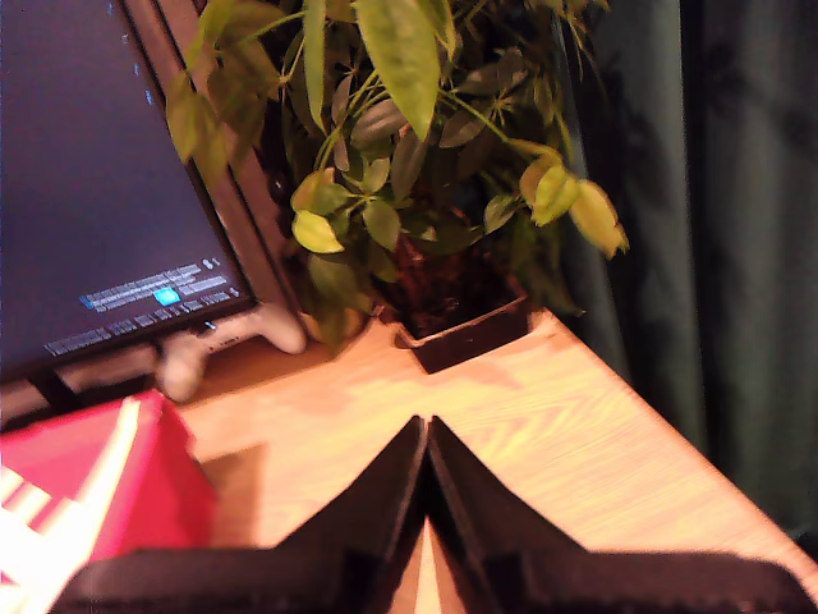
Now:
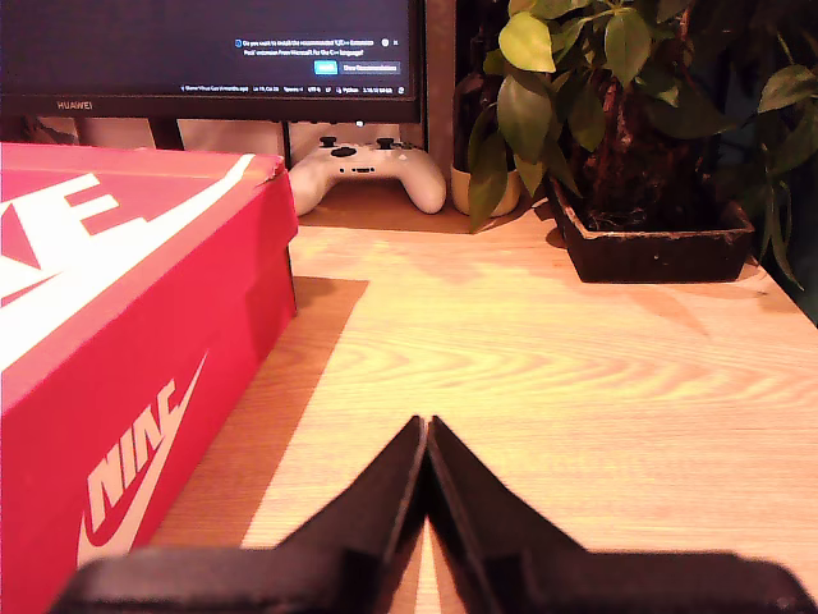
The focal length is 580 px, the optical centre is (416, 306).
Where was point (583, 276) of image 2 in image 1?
[427, 370]
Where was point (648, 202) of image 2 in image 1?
[454, 291]
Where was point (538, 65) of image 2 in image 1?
[329, 248]
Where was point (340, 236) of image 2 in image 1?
[229, 405]
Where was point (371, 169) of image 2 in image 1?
[235, 338]
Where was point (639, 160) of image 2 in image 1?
[434, 266]
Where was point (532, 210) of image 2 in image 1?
[377, 318]
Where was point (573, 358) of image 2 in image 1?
hidden
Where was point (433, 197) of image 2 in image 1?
[294, 342]
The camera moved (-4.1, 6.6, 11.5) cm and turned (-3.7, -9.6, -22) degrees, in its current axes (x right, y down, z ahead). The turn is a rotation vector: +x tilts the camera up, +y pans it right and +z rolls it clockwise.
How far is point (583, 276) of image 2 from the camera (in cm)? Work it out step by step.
Same point in image 1: (427, 370)
Lens distortion: small
With the camera's turn undone = (427, 370) rotated by (3.7, 9.6, 22) degrees = (505, 352)
Parallax in x = 505 - 583 = -78 px
Pixels from centre = 505 - 416 = 89 px
Depth = (focal length * move right - pixels from centre * move ahead) / parallax = (580 * (-4.1) - 89 * 11.5) / (-78) = (-2378 - 1023.5) / (-78) = -3401.5 / (-78) = 43.6 cm
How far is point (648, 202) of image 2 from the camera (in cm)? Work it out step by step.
Same point in image 1: (454, 291)
Lens distortion: small
With the camera's turn undone = (454, 291) rotated by (3.7, 9.6, 22) degrees = (562, 288)
Parallax in x = 562 - 648 = -86 px
Pixels from centre = 562 - 416 = 146 px
Depth = (focal length * move right - pixels from centre * move ahead) / parallax = (580 * (-4.1) - 146 * 11.5) / (-86) = (-2378 - 1679) / (-86) = -4057 / (-86) = 47.2 cm
